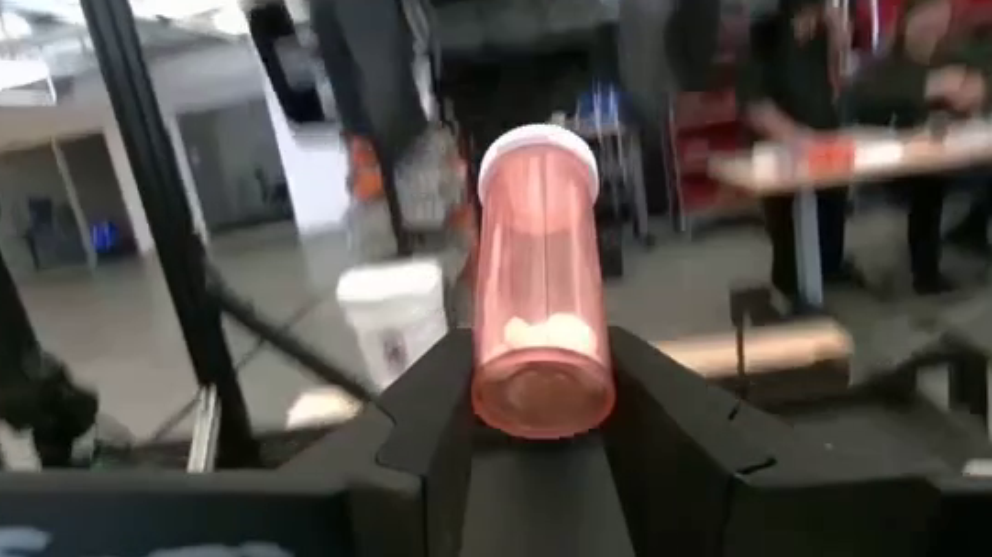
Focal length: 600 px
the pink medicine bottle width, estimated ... 2.2 cm
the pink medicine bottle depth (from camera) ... 9.1 cm
